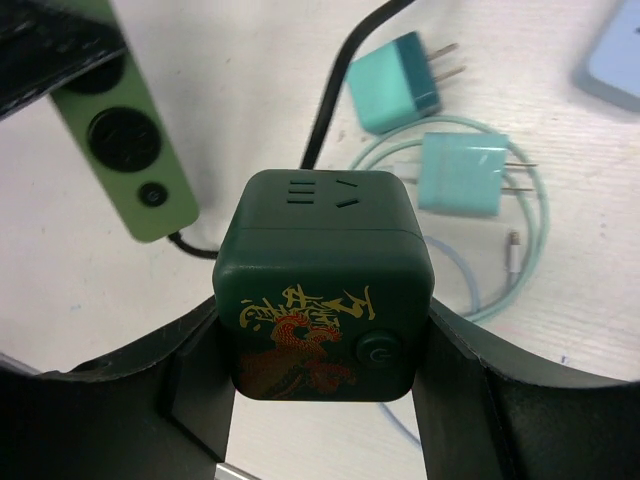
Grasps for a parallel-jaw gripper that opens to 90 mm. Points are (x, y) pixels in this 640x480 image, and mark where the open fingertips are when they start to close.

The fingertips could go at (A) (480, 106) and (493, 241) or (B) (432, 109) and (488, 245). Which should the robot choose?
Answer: A

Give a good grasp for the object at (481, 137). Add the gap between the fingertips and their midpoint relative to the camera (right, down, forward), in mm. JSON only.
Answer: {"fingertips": [[405, 174], [523, 176]], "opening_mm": 64, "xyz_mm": [76, -40, 222]}

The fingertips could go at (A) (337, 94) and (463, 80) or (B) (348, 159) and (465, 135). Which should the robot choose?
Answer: A

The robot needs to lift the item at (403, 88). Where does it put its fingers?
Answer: [[344, 115], [453, 66]]

